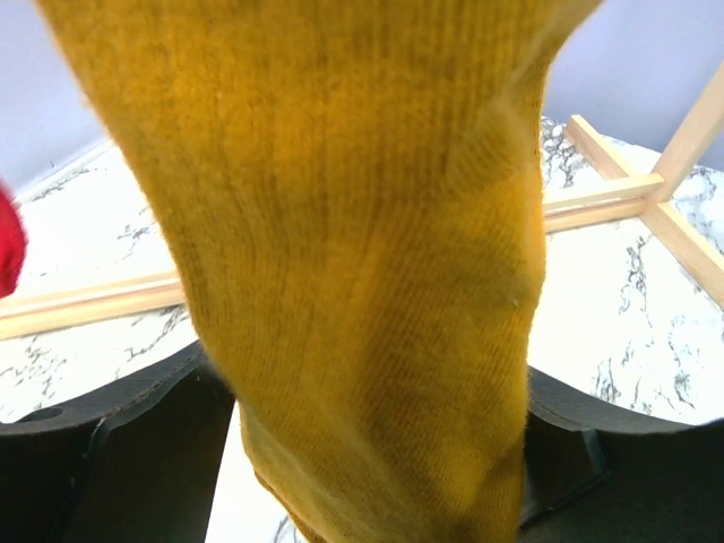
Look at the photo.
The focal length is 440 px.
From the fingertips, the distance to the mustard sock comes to 10 cm.
